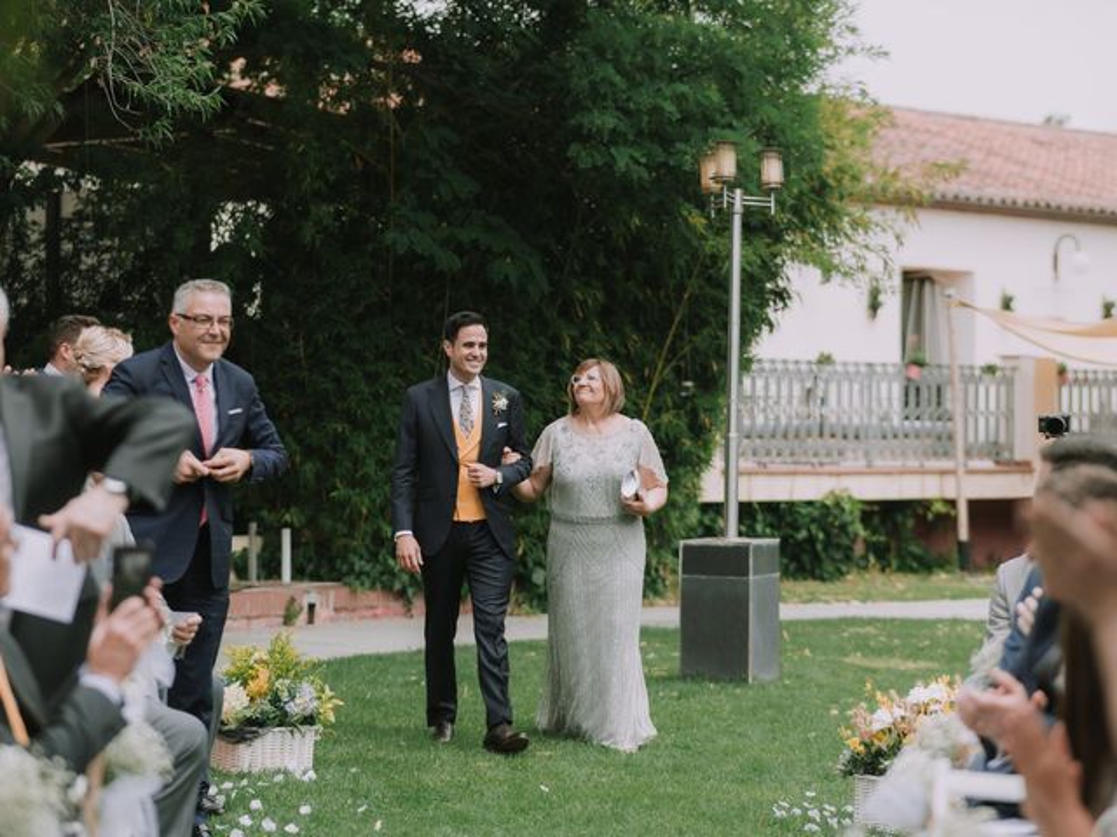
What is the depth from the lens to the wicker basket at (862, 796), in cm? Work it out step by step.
Edge pixels: (879, 776), (856, 822)
True span across the line of sight ~ 20.9 cm
Span in the image = sqrt((879 - 856)**2 + (822 - 776)**2) = 51 px
Focal length ~ 1730 px
Distance = focal length * true span / span in the image = 1730 * 20.9 / 51 = 709.0 cm
